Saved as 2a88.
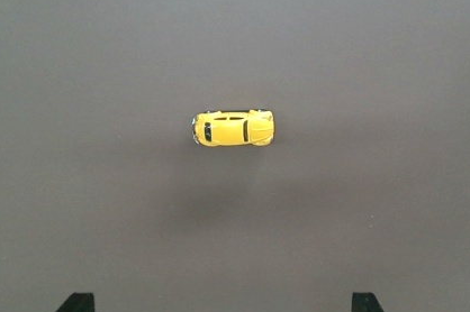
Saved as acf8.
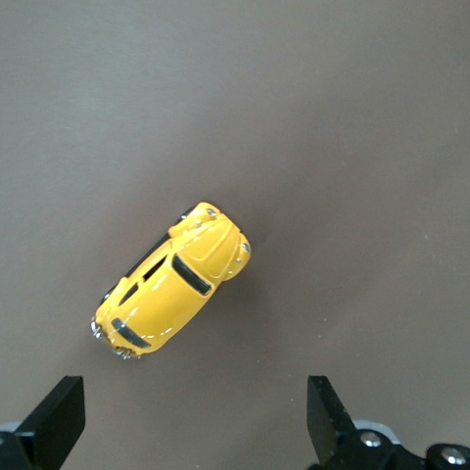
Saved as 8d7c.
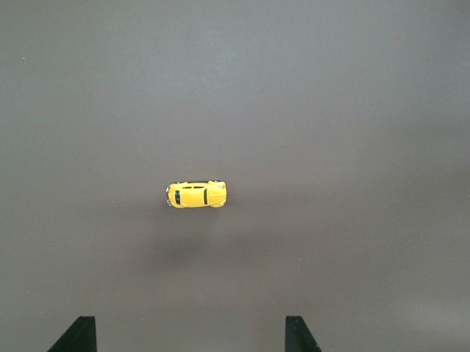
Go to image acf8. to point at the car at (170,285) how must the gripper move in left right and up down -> left 0.018 meters / up 0.031 meters
